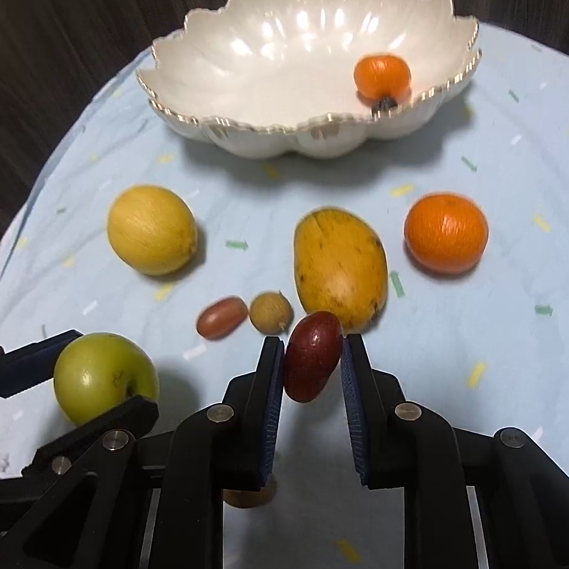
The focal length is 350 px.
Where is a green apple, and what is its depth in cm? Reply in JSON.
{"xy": [102, 369], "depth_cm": 11.4}
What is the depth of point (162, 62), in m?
0.265
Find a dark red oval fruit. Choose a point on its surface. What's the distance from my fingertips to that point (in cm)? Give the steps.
Where the fingertips would meet: pixel (314, 350), depth ≈ 12.9 cm
Dark red oval fruit: pixel (317, 340), depth ≈ 11.5 cm
Ahead = object depth - fingertip depth = 11.5 - 12.9 = -1.4 cm
Right of the fingertips ≈ 0.1 cm
Down from the fingertips ≈ -0.8 cm
Total distance = sqrt(ahead^2 + right^2 + down^2) = sqrt((-1.4)^2 + 0.1^2 + (-0.8)^2) = 1.6 cm
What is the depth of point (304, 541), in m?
0.129
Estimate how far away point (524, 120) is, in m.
0.242
